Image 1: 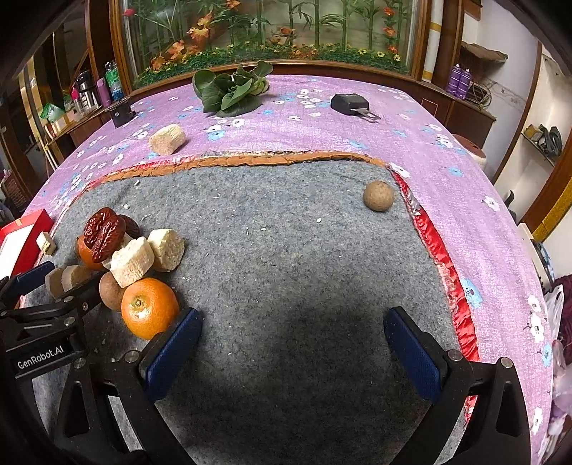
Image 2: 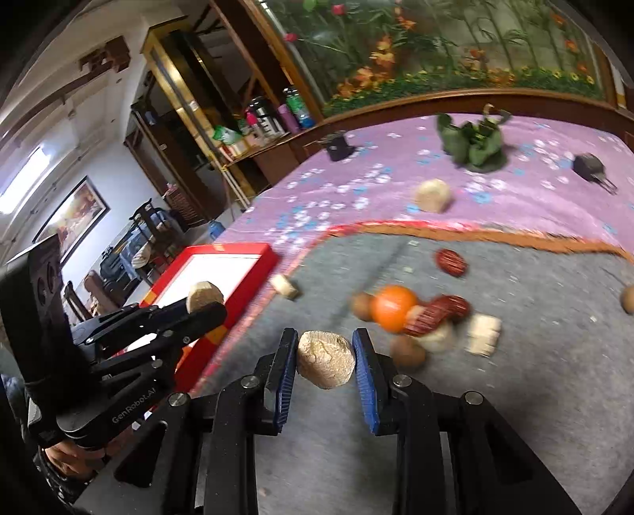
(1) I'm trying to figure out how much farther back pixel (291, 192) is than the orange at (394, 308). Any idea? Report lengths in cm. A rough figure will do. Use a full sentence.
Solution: The depth of pixel (291, 192) exceeds that of the orange at (394, 308) by 35cm.
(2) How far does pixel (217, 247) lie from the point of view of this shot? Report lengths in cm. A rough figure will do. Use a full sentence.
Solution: Measured from the camera, pixel (217, 247) is 40cm away.
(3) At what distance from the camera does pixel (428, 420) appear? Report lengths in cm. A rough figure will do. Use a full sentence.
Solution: Pixel (428, 420) lies at roughly 6cm from the camera.
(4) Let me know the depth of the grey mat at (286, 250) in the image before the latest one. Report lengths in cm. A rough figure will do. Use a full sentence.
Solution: The grey mat at (286, 250) in the image before the latest one appears at a camera distance of 14cm.
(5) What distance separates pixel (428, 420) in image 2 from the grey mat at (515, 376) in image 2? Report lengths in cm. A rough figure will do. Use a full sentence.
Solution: The vector from pixel (428, 420) in image 2 to the grey mat at (515, 376) in image 2 has a length of 11cm.
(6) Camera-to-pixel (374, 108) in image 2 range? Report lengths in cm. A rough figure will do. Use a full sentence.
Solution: Along the camera's viewing axis, pixel (374, 108) in image 2 is 108cm out.
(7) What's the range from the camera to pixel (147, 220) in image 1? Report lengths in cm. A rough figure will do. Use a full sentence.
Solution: In camera coordinates, pixel (147, 220) in image 1 has a depth of 15cm.
